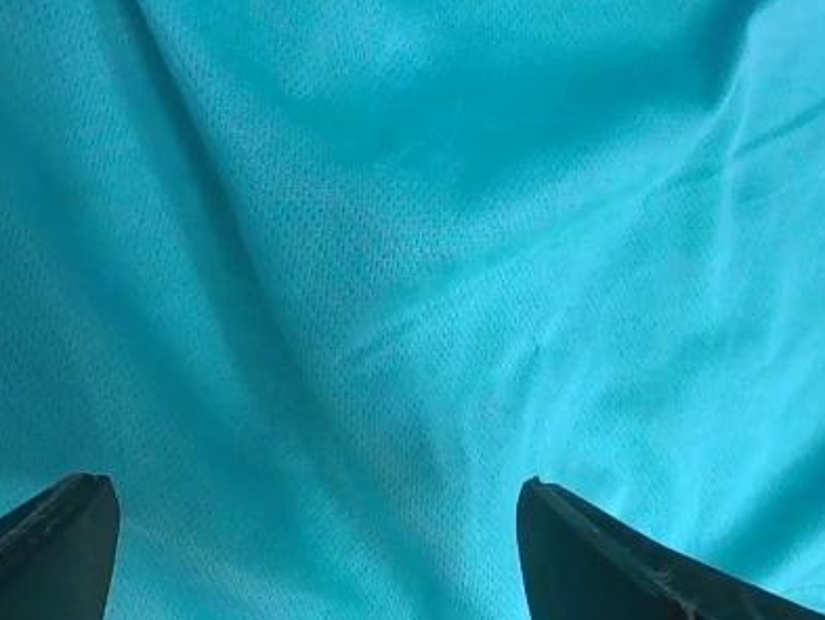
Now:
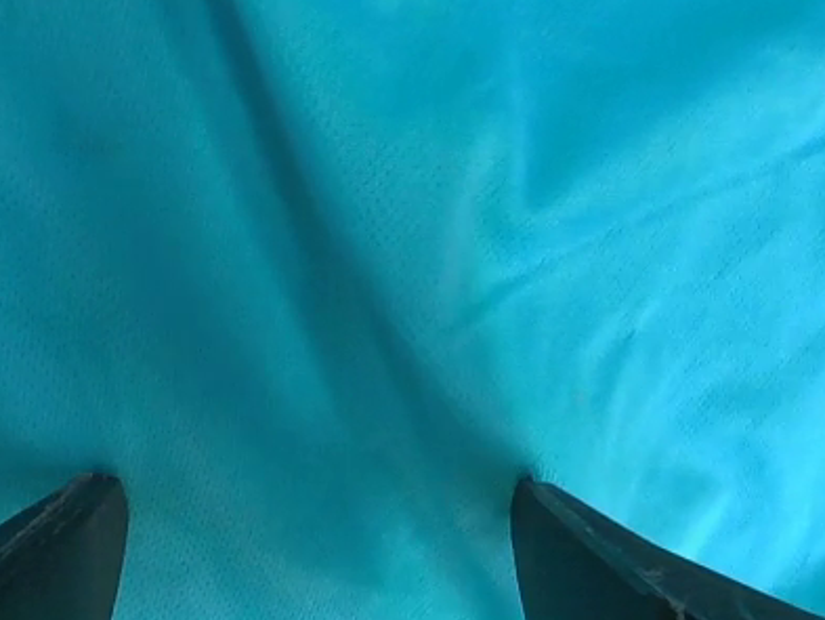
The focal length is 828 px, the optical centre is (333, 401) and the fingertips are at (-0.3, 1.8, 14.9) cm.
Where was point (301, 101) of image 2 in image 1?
[235, 162]
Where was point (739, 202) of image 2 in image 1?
[617, 233]
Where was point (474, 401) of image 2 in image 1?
[399, 413]
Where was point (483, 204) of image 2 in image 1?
[398, 243]
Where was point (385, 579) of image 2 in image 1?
[326, 585]
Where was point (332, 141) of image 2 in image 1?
[262, 193]
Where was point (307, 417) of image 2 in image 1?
[246, 433]
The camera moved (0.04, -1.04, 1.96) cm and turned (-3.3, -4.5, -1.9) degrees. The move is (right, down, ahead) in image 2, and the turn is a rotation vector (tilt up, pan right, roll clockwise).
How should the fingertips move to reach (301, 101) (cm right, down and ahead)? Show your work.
Same point in image 1: (235, 162)
Lens distortion: small
Without the rotation = (235, 162) rotated by (3.3, 4.5, 1.9) degrees = (308, 109)
Shift in y = 109 - 101 = 8 px, too small to triangulate
Depth by eye ≈ 13.6 cm
Right of the camera = (x - centre x) × depth / focal length = (301 - 333) × 13.6 / 828 = -0.5 cm
Down from the camera = (y - centre y) × depth / focal length = (101 - 401) × 13.6 / 828 = -4.9 cm
From the fingertips = (right, down, depth) - fingertips = (-0.5, -4.9, 13.6) - (-0.3, 1.8, 14.9) = (-0.2, -6.7, -1.3) cm
Would closing now pinch that exact spot? no
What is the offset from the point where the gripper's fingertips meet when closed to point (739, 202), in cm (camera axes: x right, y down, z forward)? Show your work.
Same point in image 1: (617, 233)
Lens distortion: too large to triangulate
Depth by eye ≈ 17.2 cm
Right of the camera = (x - centre x) × depth / focal length = (739 - 333) × 17.2 / 828 = 8.4 cm
Down from the camera = (y - centre y) × depth / focal length = (202 - 401) × 17.2 / 828 = -4.1 cm
From the fingertips = (right, down, depth) - fingertips = (8.4, -4.1, 17.2) - (-0.3, 1.8, 14.9) = (8.7, -5.9, 2.3) cm
Would closing now pinch that exact spot? no
